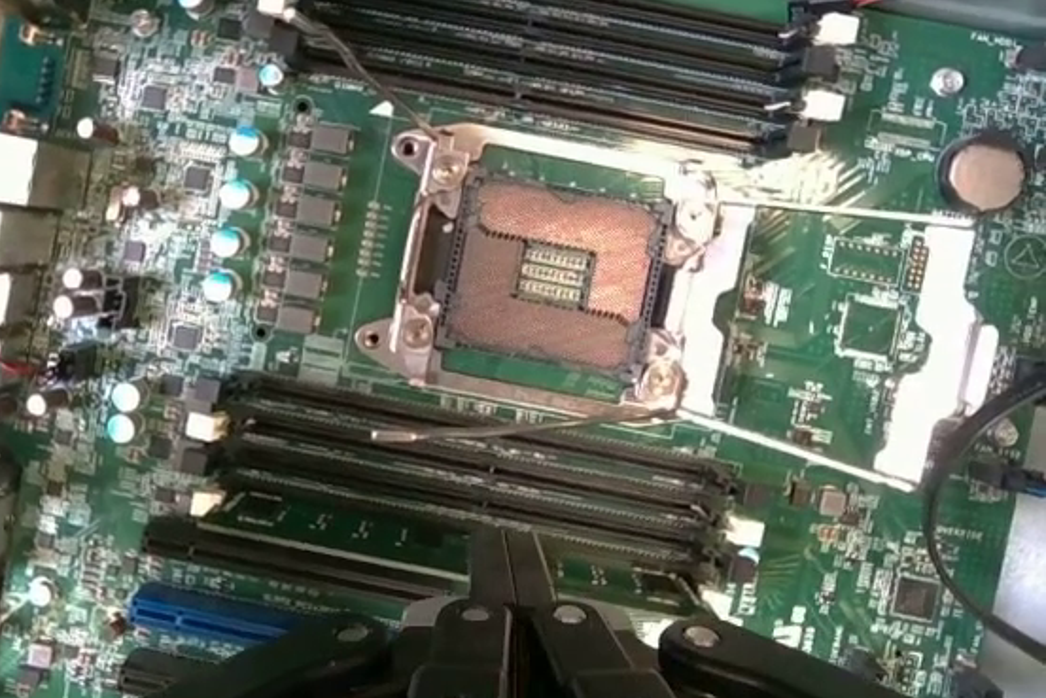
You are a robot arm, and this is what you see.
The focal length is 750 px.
the bare CPU socket at pixel x=547, y=277 to the ram at pixel x=471, y=498 dist:
6.7 cm
the ram distance from lens:
21.4 cm
width of the bare CPU socket in scene:
5.9 cm
sensor-to-bare CPU socket distance:
21.4 cm
